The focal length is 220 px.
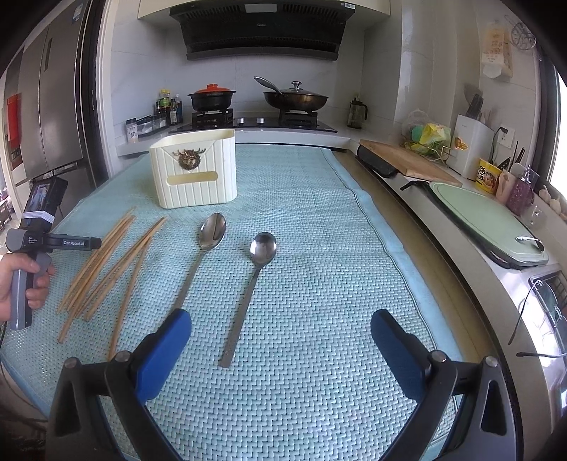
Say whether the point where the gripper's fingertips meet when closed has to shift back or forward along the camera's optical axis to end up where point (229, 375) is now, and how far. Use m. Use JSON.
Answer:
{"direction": "forward", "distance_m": 0.038}

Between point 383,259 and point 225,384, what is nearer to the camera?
point 225,384

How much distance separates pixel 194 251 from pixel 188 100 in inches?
51.64

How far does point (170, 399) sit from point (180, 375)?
0.027m

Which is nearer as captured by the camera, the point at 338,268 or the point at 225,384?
the point at 225,384

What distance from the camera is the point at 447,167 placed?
65.4 cm

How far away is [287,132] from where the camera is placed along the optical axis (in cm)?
75.3

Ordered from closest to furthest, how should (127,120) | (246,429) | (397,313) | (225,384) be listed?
(246,429) → (225,384) → (397,313) → (127,120)

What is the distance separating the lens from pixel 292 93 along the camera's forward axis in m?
0.793

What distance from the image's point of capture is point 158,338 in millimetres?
78

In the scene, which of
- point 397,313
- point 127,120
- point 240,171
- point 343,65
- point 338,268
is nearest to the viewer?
point 397,313

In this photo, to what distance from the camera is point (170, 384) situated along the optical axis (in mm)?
150

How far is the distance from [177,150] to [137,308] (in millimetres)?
263

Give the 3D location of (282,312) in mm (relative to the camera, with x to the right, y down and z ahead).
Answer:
(2, 72, 226)

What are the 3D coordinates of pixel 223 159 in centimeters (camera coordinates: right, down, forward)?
(-10.0, -15.1, 35.2)

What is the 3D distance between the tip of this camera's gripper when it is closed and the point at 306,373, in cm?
9.3

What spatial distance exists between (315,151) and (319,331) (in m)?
0.680

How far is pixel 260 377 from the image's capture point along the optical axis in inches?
6.59

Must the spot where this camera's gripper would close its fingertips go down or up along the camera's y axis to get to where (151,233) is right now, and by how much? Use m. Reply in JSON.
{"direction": "up", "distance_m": 0.056}

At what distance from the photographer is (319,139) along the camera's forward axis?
2.524ft

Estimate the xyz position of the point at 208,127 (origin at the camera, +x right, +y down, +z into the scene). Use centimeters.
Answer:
(-32.6, -54.0, 85.1)

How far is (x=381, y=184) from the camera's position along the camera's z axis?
0.552 metres

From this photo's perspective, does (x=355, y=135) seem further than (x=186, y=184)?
Yes

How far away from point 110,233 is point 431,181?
0.708m

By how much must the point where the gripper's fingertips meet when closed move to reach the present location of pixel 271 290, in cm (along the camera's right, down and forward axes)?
(-1.1, 1.6, 12.2)

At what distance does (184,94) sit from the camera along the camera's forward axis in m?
1.059

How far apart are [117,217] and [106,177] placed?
650 millimetres
